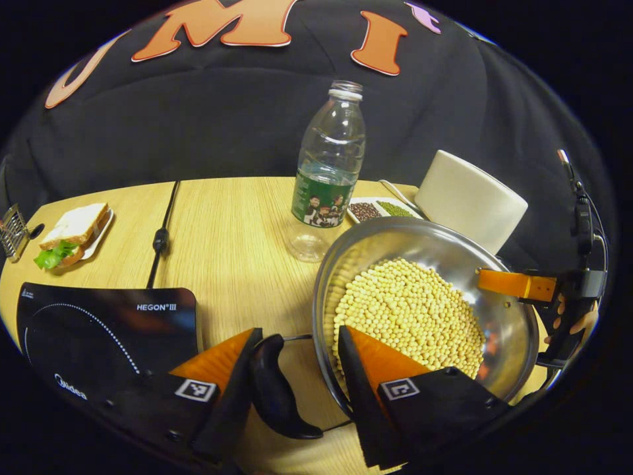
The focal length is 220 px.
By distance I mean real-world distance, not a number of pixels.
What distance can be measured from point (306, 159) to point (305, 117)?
0.304 metres

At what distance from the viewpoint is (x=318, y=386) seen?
14.0cm

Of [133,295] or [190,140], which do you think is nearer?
[133,295]

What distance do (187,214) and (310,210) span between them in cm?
21.0

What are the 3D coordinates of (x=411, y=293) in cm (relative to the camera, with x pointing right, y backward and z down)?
(11.4, -22.4, 7.4)

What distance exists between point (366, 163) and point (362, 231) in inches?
16.61

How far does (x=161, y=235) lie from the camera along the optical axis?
0.211 meters

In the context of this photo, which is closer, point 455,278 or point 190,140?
point 455,278

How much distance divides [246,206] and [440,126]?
0.666 metres

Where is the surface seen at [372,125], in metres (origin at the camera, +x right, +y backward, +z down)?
(0.154, -0.463, -0.327)

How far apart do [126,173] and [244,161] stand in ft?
1.025

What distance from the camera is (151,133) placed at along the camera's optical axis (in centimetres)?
29.7

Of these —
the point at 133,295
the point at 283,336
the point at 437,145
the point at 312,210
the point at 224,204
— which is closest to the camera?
the point at 133,295

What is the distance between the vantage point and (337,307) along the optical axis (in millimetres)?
193

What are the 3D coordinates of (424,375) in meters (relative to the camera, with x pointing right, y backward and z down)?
(0.053, -0.069, 0.072)

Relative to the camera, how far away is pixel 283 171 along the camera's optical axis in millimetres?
482

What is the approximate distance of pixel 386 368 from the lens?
87 millimetres

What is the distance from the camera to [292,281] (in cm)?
23.1

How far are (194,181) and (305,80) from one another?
1.141 feet

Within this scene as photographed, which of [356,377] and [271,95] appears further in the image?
[271,95]

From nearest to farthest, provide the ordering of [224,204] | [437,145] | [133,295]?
[133,295] < [224,204] < [437,145]

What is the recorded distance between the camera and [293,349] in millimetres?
167

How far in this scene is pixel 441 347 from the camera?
17.2 centimetres
